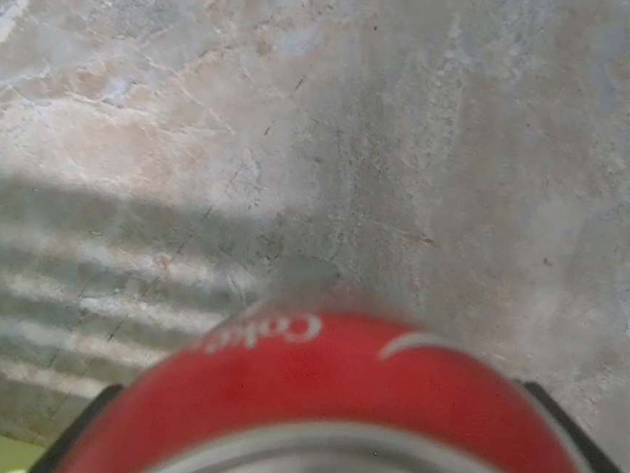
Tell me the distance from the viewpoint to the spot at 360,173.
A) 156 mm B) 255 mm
A
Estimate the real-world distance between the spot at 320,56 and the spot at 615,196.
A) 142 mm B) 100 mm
B
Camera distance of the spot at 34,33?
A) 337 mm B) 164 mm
B
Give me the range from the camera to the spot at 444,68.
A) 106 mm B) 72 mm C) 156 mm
C
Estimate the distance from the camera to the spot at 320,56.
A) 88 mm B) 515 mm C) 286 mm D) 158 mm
D
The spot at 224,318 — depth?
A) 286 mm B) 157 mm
B
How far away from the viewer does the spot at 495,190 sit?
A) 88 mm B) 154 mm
B
